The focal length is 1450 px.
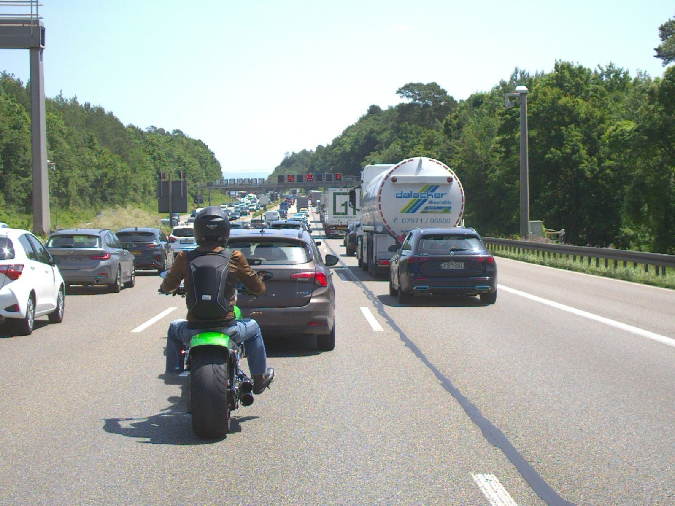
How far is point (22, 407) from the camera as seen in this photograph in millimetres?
12192

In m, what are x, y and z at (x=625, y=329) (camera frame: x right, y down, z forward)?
(4.21, 1.12, 21.22)

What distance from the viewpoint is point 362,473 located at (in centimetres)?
900

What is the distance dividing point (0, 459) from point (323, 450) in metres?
2.17

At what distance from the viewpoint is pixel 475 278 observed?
87.5 feet

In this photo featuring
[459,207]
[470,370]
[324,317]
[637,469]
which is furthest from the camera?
[459,207]

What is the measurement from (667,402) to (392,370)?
11.8 ft

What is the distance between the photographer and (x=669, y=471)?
30.2 feet

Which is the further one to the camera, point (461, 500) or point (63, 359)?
point (63, 359)

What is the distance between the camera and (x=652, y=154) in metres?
73.4

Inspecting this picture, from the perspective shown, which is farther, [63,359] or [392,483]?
[63,359]

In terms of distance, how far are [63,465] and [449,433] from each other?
3.01 metres

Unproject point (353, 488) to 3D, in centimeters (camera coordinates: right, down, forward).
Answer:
(9, 139, 856)

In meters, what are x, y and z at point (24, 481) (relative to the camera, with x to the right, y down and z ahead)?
(-1.90, 1.38, 8.76)

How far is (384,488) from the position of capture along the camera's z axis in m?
8.52

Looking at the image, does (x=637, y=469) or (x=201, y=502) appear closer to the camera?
(x=201, y=502)

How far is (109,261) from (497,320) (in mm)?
11119

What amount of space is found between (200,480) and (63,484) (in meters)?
0.84

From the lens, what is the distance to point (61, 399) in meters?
12.7

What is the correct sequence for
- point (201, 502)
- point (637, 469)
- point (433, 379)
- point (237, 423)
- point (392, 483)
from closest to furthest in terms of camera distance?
point (201, 502) → point (392, 483) → point (637, 469) → point (237, 423) → point (433, 379)

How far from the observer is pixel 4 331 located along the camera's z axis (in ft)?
67.9

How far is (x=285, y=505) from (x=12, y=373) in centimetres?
769

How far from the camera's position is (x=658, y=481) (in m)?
8.80
